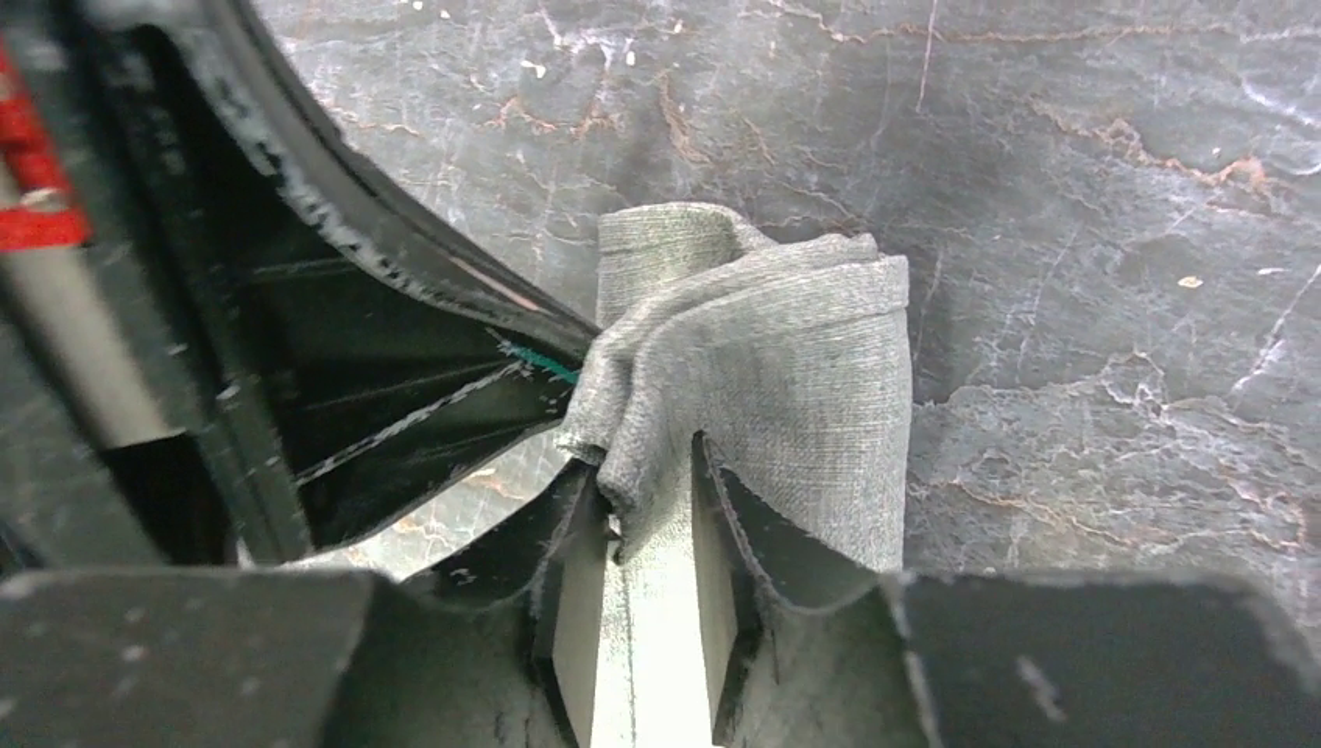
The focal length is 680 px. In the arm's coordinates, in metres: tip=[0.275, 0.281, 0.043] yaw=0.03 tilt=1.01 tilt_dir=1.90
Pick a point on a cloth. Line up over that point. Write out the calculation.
Cloth: pixel (750, 349)
Spot straight below the gripper: (704, 445)
Gap right in the picture ≈ 0.023 m
Gap up in the picture ≈ 0.022 m
Picture right, in the arm's axes = (cos(yaw), sin(yaw)) = (cos(0.03), sin(0.03)) = (1.000, 0.030)
Picture up, in the arm's axes = (-sin(yaw), cos(yaw)) = (-0.030, 1.000)
Move = gap right × picture right + gap up × picture up = 0.023 × (1.000, 0.030) + 0.022 × (-0.030, 1.000) = (0.022, 0.023) m
New position = tip + move = (0.275, 0.281) + (0.022, 0.023) = (0.297, 0.304) m
Distance to move = √(0.022² + 0.023²) = 0.032 m
Lined up before moving (within 0.02 m)? 0.032 ≥ 0.02, so no
